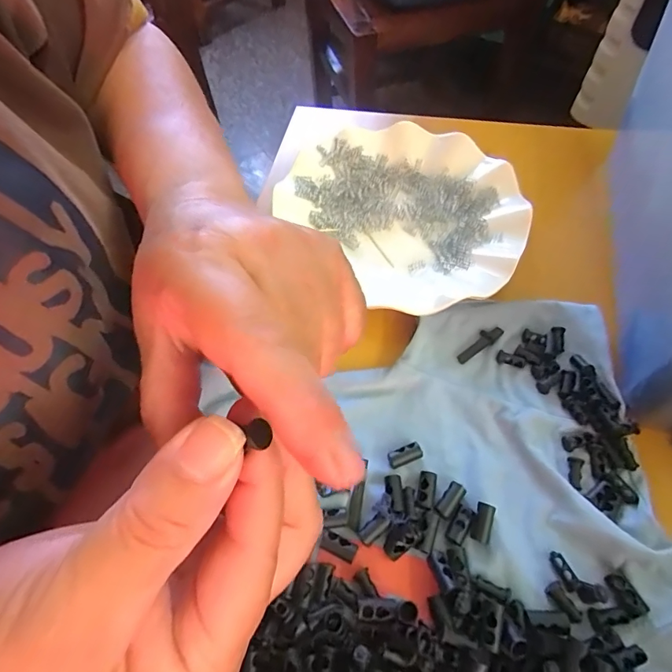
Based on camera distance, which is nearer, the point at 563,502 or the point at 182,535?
the point at 182,535

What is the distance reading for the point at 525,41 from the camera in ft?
3.52

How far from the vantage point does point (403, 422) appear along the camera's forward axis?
0.26 metres

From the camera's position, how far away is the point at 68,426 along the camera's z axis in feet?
0.60

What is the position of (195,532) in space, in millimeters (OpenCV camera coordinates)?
(-36, 50, 118)

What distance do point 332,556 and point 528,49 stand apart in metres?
1.32

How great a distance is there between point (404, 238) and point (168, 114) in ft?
0.58

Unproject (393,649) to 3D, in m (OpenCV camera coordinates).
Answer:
(0.026, 0.135, 0.202)

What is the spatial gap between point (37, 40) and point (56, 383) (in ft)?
0.50

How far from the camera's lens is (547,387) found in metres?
0.26

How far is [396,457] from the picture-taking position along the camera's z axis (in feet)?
0.80

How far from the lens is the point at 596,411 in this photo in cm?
24.6

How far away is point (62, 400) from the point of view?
7.07 inches

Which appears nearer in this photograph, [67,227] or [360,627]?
[67,227]

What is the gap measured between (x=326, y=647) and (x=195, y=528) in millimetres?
125

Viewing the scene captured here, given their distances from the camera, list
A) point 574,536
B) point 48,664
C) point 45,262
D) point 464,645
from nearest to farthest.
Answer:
point 48,664
point 45,262
point 464,645
point 574,536

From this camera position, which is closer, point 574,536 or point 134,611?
point 134,611

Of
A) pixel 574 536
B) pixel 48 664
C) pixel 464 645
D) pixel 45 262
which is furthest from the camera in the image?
pixel 574 536

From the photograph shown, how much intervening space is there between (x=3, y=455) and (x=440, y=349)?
22.4 cm

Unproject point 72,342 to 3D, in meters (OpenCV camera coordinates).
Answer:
(-0.105, 0.002, 0.177)

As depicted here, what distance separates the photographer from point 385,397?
26.3 cm

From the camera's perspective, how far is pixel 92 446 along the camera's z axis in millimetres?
192

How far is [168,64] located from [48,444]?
229 millimetres
